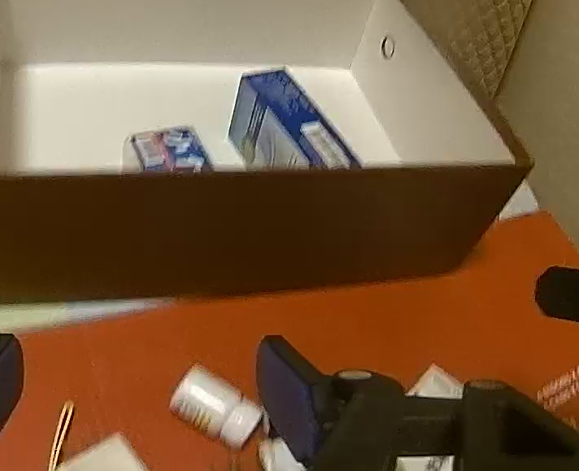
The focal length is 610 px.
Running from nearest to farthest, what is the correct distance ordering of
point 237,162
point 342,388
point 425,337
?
point 342,388 → point 425,337 → point 237,162

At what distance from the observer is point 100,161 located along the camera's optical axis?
432 mm

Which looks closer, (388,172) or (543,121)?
(388,172)

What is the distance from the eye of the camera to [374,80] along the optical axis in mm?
556

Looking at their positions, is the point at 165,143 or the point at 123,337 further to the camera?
the point at 165,143

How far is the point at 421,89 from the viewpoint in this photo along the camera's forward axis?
492mm

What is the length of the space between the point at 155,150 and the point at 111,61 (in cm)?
14.2

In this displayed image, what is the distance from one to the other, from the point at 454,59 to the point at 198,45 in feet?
0.73

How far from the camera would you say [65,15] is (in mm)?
447

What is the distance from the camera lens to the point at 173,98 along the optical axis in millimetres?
496

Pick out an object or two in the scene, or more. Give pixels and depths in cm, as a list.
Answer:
- brown box [239,237]: 34.2 cm
- small white bottle [212,403]: 31.9 cm
- small blue case [170,151]: 41.3 cm
- thin copper-coloured stick [60,440]: 29.8 cm
- dark blue carton [288,131]: 41.1 cm

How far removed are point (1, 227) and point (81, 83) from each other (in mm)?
237

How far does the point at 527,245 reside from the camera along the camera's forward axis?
1.698 ft

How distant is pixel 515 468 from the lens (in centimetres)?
7.3

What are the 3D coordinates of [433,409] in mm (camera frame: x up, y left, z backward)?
(-29, -26, -99)

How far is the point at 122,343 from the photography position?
13.85 inches

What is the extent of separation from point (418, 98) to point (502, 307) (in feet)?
0.60

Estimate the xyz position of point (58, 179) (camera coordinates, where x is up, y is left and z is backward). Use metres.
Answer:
(0.026, 0.105, -0.263)
